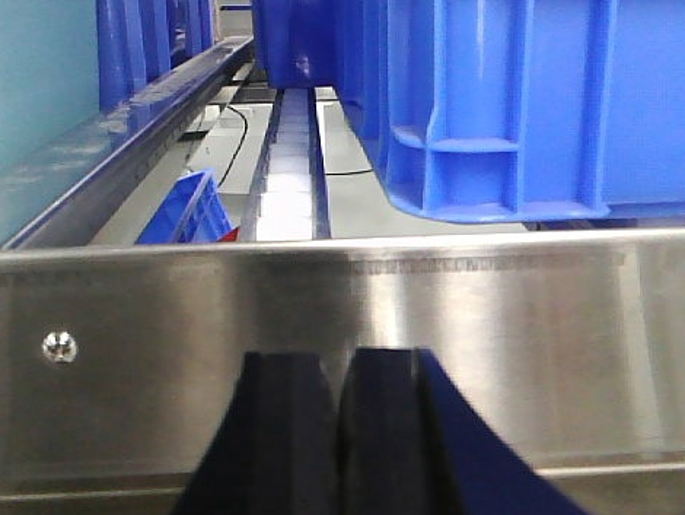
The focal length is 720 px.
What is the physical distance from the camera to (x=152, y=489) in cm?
20.9

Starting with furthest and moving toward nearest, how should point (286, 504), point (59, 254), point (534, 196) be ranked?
1. point (534, 196)
2. point (59, 254)
3. point (286, 504)

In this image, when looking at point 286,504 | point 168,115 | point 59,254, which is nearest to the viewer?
point 286,504

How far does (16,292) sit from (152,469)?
6.1 cm

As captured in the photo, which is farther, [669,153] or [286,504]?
[669,153]

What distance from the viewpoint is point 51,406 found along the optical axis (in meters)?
0.187

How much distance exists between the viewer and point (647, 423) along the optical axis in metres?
0.207

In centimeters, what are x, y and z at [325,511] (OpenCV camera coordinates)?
(-0.2, 2.6, 7.7)

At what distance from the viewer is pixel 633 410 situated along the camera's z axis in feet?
0.676

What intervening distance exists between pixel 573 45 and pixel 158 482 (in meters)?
0.184

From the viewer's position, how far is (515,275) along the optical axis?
19.5 centimetres

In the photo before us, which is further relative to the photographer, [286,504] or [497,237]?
[497,237]

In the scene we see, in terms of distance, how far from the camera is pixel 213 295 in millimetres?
194

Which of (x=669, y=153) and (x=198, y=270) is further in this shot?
(x=669, y=153)

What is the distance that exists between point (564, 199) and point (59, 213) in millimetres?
185

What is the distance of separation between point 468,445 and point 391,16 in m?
0.202

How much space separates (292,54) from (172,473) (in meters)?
0.495

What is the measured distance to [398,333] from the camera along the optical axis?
202mm

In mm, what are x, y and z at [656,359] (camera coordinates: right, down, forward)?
(86, 28, 202)

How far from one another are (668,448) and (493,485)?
5.90 inches

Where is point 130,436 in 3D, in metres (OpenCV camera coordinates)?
(-0.057, 0.048, 0.197)

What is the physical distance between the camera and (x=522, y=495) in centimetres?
7.7

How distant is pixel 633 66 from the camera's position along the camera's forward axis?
236 mm
